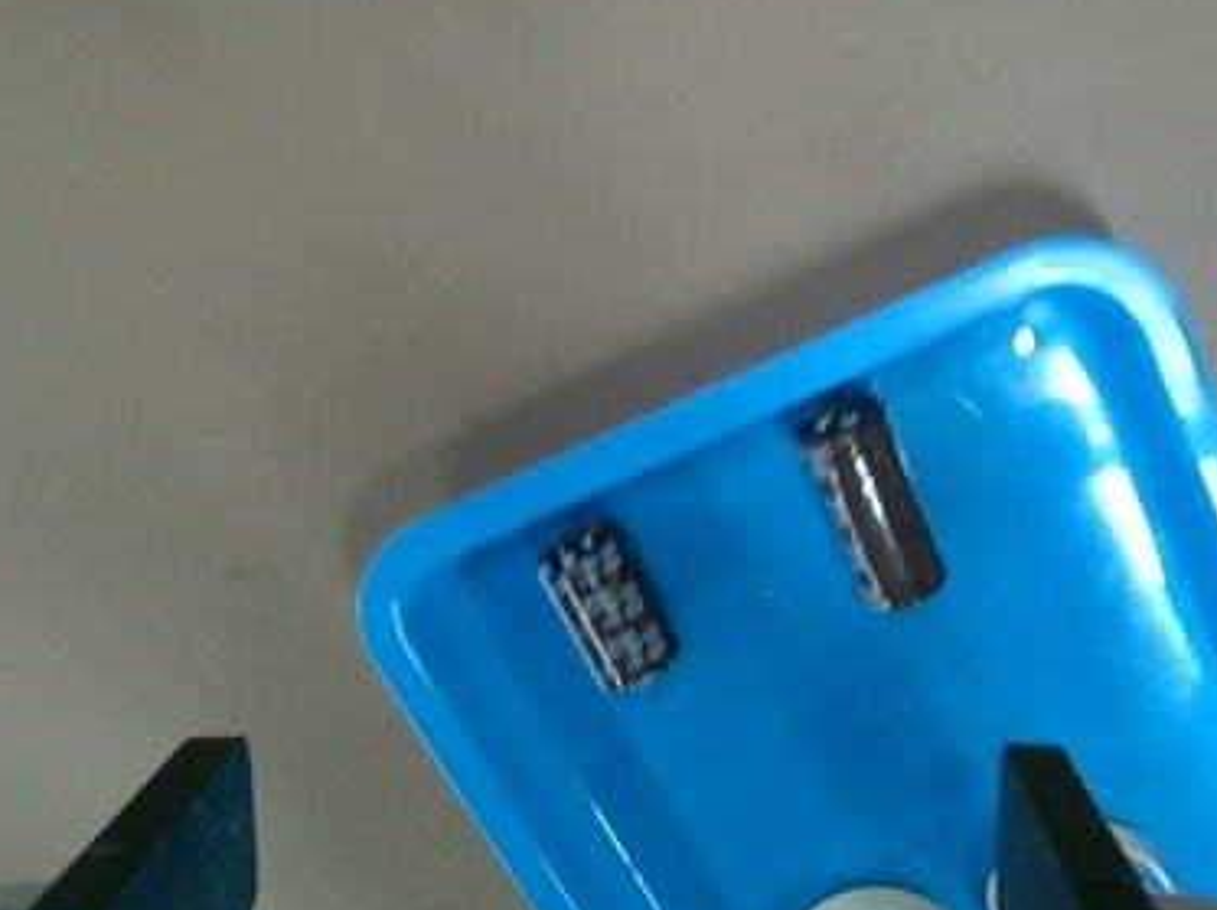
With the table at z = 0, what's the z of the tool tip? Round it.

9 in

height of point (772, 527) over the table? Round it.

0 in

